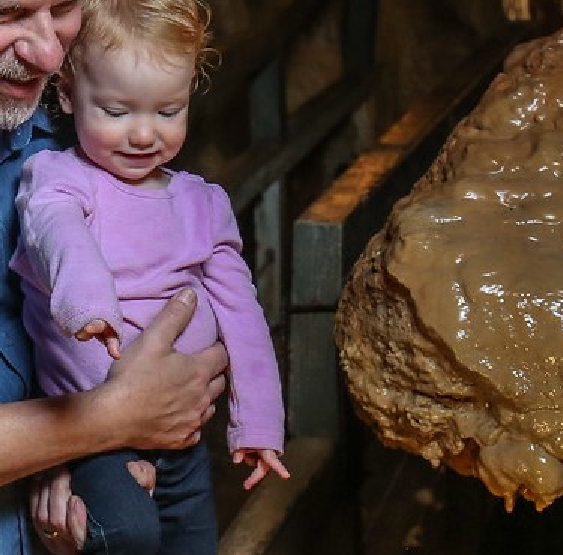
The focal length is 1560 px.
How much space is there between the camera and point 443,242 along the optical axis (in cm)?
230

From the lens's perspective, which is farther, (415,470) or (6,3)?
(415,470)

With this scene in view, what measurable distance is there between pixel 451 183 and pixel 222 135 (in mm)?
3937

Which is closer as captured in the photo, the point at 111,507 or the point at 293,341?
the point at 111,507

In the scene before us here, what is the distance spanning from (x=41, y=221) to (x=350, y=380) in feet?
2.57

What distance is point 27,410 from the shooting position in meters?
1.77

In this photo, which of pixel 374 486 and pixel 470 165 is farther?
pixel 374 486

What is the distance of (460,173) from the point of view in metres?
2.40

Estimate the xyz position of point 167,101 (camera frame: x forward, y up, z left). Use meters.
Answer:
(1.86, 0.21, 0.14)

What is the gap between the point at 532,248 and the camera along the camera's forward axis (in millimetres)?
2287

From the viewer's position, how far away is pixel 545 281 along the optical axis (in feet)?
7.35

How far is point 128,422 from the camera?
180 centimetres

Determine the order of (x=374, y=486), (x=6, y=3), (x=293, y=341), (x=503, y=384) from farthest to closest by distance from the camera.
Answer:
1. (x=374, y=486)
2. (x=293, y=341)
3. (x=503, y=384)
4. (x=6, y=3)

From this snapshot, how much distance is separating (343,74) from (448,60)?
71.2 inches

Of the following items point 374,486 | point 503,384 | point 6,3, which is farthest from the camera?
point 374,486

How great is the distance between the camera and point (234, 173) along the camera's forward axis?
13.6 feet

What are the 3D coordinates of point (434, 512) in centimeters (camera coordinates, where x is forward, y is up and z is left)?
(512, -77, -50)

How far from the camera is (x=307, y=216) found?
10.2 ft

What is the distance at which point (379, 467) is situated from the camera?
4.92 m

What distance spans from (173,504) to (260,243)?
2.91 m

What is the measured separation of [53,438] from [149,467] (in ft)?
0.75

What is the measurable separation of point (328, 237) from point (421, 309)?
2.68 ft

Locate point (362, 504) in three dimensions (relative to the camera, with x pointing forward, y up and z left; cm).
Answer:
(370, -54, -19)
